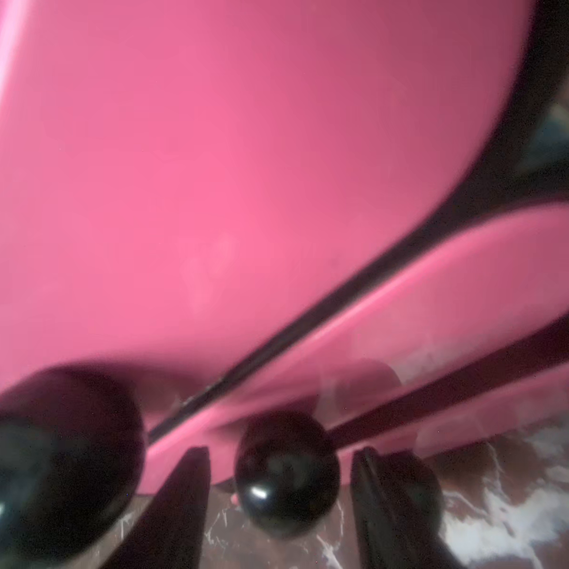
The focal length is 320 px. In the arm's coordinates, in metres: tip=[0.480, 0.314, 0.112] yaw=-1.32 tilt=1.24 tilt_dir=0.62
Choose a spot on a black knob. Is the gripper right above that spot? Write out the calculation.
Black knob: pixel (286, 476)
Going straight down, the gripper lands at: (279, 462)
Error right in the picture ≈ 0.009 m
Error up in the picture ≈ -0.004 m
Picture right, in the arm's axes = (cos(yaw), sin(yaw)) = (cos(-1.32), sin(-1.32)) = (0.248, -0.969)
Picture up, in the arm's axes = (-sin(yaw), cos(yaw)) = (0.969, 0.248)
Move = error right * picture right + error up * picture up = 0.009 * (0.248, -0.969) + (-0.004) * (0.969, 0.248) = (-0.002, -0.010) m
New position = tip + move = (0.480, 0.314) + (-0.002, -0.010) = (0.478, 0.304) m
Length of the move = sqrt((-0.002)^2 + (-0.010)^2) = 0.010 m
Lined up (within 0.02 m)? 0.010 < 0.02, so yes
